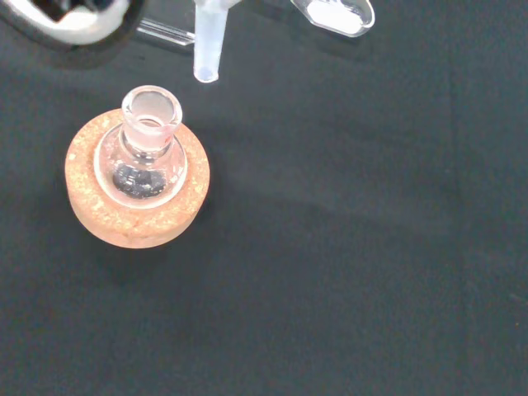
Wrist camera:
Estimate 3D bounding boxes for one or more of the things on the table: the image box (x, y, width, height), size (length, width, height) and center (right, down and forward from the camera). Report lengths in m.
clear glass tube: [94, 86, 93, 123], [0.047, 0.037, 0.089], [-0.065, -0.018, 0.269] m

